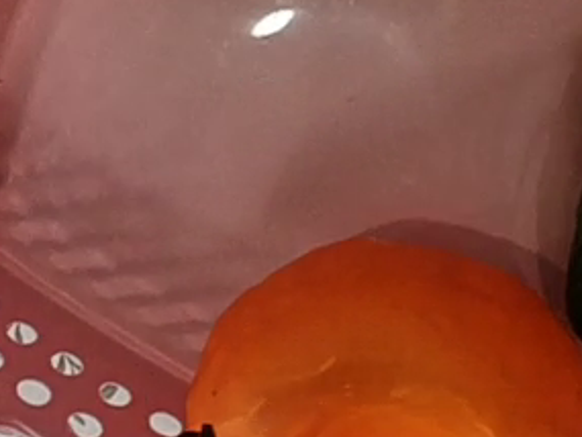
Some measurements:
In this picture, how far from the camera is pixel [495, 82], in mm? -> 149
Report the depth value at pixel [489, 101]. (Unit: mm) -> 151
How far apart are pixel [329, 78] and pixel [489, 101] in real space, point to point, in mm? -> 37
Pixel [550, 254] — depth, in mm? -> 156
I'd like the distance from the camera to pixel [329, 78]. (Unit: mm) -> 158
Is pixel [423, 223] or pixel [458, 386] the nearer one? -> pixel [458, 386]
In this picture, how far from the camera is pixel [476, 199], in mm? -> 157
